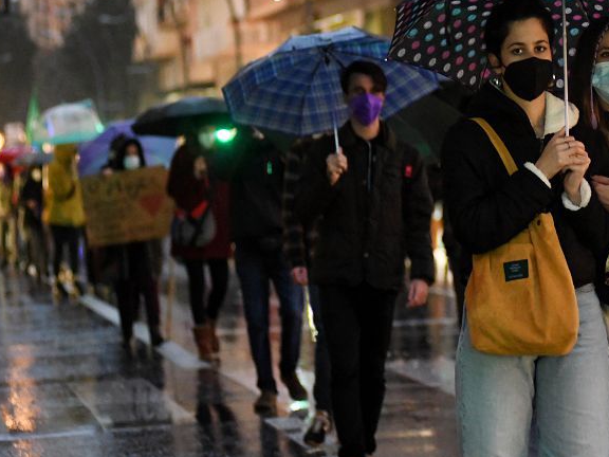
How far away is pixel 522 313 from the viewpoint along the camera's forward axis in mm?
5335

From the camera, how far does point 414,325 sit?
1755cm

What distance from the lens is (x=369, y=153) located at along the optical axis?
9.10 metres

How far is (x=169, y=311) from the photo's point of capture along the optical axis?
18.1 m

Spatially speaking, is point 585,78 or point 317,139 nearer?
point 585,78

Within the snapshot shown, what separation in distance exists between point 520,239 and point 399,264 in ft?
12.0

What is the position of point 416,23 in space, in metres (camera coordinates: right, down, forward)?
(0.35, -0.64, 6.27)

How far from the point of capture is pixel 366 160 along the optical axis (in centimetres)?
909

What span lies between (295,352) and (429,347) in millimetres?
3125

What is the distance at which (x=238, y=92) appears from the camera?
10684 mm

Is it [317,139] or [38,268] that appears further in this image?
[38,268]

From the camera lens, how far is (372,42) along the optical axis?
1029cm

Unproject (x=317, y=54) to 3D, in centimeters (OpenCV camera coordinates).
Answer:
(7, -90, 1044)

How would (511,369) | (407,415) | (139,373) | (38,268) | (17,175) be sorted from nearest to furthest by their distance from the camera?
(511,369) → (407,415) → (139,373) → (38,268) → (17,175)

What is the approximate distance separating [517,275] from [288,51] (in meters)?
5.19

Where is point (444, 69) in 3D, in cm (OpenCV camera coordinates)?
(43, -49, 625)

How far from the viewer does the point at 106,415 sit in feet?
40.6

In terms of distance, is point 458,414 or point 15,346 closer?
point 458,414

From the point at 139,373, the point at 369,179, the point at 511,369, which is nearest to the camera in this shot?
the point at 511,369

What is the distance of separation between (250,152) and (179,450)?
113 inches

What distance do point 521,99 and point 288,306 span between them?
6962 millimetres

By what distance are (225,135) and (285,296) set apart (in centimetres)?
176

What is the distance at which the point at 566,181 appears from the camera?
536 cm
